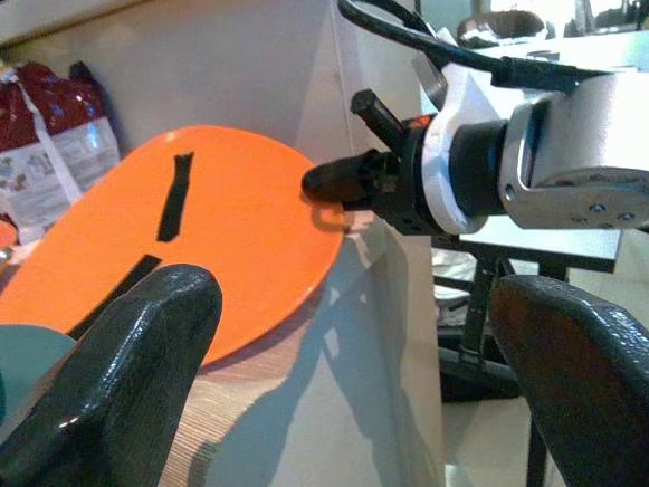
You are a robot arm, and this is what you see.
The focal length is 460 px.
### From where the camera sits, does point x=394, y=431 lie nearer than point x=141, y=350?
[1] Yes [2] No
2

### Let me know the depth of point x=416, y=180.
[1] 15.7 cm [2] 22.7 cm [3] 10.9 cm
2

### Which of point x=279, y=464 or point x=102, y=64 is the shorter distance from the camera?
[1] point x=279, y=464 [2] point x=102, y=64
1

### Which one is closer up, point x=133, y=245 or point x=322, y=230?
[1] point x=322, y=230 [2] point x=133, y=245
1

